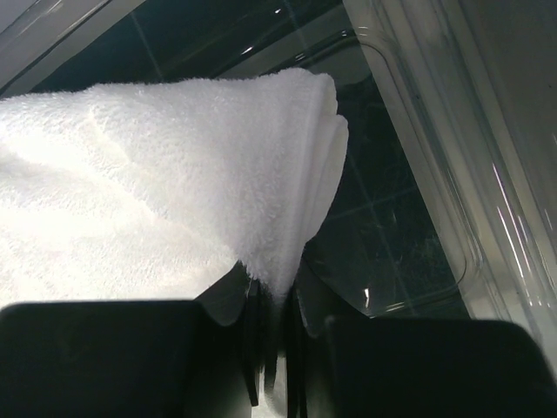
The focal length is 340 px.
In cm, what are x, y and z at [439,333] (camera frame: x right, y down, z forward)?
(1.6, 1.2, 3.3)

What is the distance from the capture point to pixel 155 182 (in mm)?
154

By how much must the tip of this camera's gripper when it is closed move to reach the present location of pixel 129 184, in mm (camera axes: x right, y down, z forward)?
(-67, -29, 8)

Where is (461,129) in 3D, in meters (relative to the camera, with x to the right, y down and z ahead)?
(0.112, -0.049, 0.209)

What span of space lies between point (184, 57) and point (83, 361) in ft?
0.79

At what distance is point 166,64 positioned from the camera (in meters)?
0.24

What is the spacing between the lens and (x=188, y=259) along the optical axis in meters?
0.16

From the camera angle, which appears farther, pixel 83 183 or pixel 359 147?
pixel 359 147

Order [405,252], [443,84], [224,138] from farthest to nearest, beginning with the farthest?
[405,252] → [443,84] → [224,138]

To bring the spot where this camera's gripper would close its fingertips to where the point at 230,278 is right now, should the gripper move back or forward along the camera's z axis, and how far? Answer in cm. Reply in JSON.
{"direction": "back", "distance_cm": 5.0}

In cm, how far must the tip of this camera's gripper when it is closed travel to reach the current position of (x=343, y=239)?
10.1

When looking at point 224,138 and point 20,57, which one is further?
point 20,57

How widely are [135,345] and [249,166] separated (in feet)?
0.37

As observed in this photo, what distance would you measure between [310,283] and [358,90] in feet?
0.52

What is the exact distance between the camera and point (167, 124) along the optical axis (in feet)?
0.48

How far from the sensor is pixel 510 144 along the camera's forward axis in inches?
8.03

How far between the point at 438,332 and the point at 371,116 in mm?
201

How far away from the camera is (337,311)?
7.6 cm

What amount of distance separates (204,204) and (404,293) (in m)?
0.16

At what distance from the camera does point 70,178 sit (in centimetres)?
16.7

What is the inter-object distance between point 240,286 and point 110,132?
0.331 ft

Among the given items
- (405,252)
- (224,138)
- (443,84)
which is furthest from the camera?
(405,252)

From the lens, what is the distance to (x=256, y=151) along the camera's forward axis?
142 millimetres

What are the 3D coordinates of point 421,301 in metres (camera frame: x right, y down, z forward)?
(0.098, 0.064, 0.234)

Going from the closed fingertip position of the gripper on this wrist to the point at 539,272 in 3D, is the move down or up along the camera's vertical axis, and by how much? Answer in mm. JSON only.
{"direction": "down", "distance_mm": 22}

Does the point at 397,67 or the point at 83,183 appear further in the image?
the point at 397,67

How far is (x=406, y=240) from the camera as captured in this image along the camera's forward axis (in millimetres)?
228
